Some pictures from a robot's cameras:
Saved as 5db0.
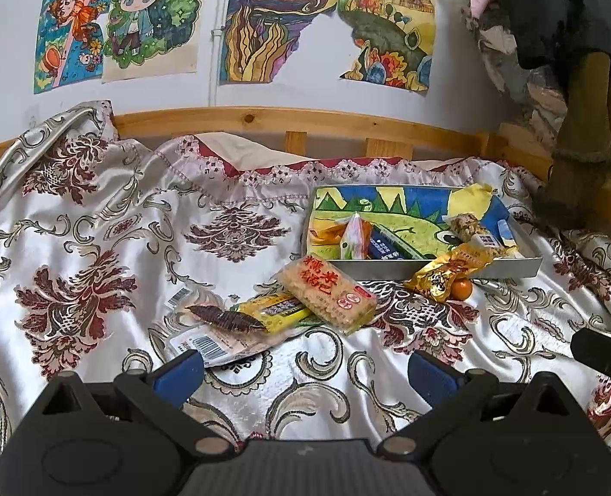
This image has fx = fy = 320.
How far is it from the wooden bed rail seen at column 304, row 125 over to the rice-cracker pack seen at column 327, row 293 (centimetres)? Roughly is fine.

approx. 48 cm

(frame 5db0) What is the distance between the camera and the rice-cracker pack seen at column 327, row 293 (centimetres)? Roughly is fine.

approx. 32 cm

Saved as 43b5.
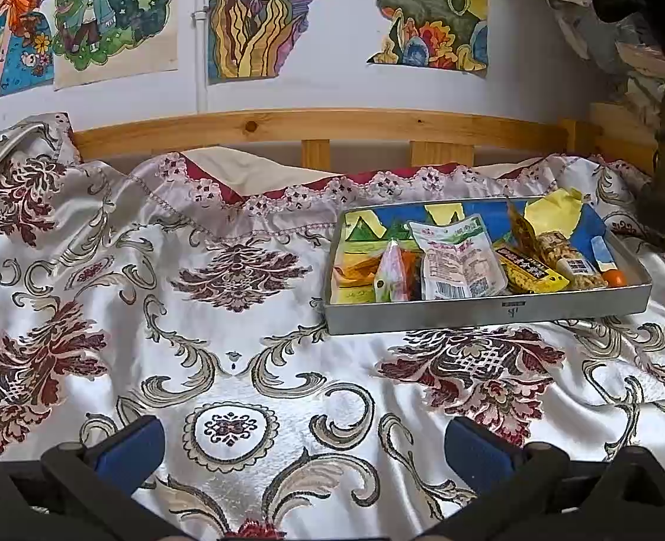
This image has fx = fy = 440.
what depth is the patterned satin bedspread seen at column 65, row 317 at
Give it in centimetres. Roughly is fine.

approx. 34 cm

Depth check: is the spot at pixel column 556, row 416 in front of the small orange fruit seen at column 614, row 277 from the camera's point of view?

yes

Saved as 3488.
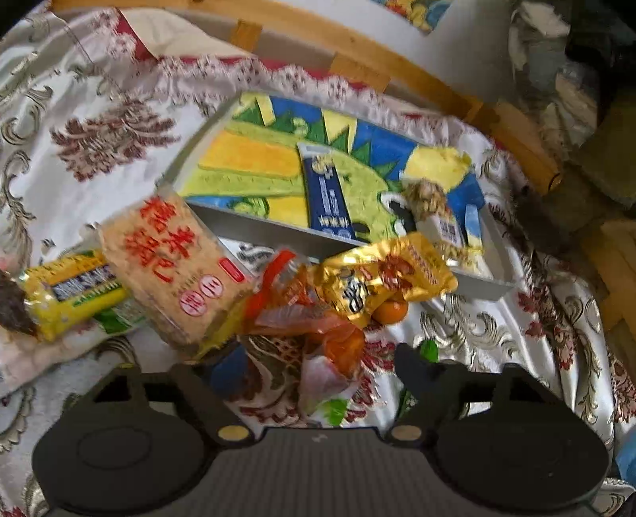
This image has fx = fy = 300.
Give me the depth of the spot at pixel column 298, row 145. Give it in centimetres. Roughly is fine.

approx. 33 cm

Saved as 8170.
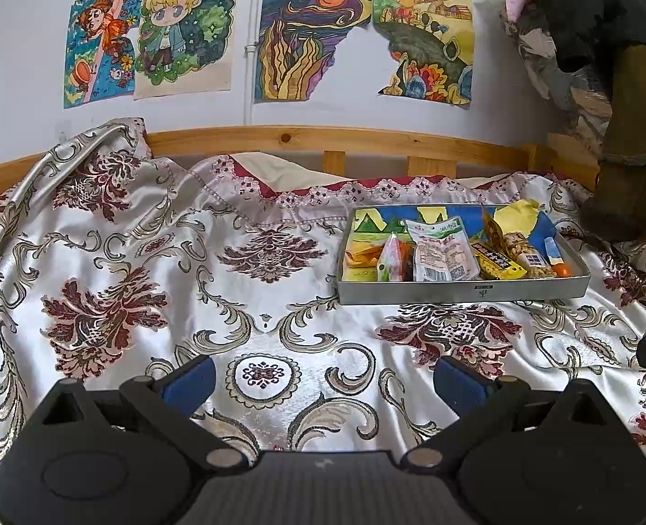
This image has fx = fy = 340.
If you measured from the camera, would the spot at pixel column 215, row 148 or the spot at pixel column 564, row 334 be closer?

the spot at pixel column 564, row 334

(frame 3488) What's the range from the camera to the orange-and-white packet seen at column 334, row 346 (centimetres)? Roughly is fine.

approx. 13 cm

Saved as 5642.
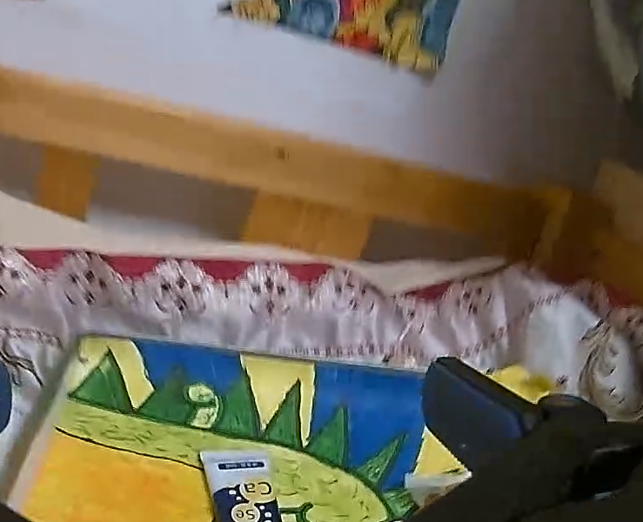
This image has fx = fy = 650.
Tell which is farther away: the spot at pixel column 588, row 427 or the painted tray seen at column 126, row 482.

the painted tray seen at column 126, row 482

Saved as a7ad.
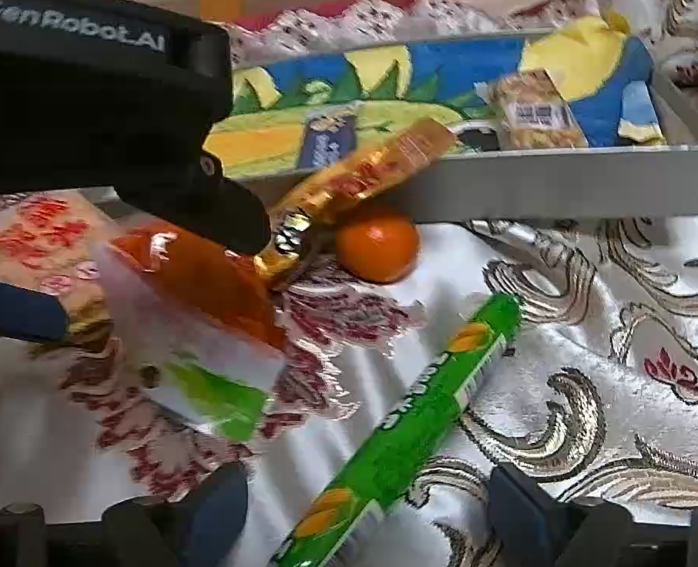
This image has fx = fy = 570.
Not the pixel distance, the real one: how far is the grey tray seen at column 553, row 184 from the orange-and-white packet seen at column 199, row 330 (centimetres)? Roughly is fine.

approx. 16 cm

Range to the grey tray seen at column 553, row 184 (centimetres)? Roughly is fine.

approx. 24 cm

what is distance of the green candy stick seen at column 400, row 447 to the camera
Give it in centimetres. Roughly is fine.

approx. 16 cm

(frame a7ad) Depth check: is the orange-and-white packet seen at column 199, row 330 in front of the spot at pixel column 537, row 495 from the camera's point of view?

no

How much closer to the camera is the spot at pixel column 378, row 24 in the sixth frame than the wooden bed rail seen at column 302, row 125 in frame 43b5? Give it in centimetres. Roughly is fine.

21 cm

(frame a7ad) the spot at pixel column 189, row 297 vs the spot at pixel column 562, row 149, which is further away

the spot at pixel column 562, row 149

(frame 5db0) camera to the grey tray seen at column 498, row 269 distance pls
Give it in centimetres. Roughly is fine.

approx. 38 cm

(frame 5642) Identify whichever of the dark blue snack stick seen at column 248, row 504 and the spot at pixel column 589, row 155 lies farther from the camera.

the spot at pixel column 589, row 155

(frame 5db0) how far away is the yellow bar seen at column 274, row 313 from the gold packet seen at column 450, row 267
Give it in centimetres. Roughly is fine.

approx. 21 cm

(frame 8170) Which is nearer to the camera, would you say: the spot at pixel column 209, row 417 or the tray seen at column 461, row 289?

the spot at pixel column 209, row 417

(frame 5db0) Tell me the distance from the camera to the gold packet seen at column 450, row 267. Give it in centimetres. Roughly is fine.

approx. 35 cm

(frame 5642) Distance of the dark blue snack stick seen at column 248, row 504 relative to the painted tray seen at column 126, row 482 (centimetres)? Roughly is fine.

approx. 8 cm

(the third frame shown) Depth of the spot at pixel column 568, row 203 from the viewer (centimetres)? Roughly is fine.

approx. 26 cm

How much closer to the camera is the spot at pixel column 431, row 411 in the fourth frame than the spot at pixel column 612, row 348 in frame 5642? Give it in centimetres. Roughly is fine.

24 cm

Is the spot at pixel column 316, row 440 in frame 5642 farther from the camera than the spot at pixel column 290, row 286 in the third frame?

yes

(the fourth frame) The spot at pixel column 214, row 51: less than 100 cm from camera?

yes

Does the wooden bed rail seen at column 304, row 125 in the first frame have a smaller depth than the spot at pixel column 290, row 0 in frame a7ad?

no

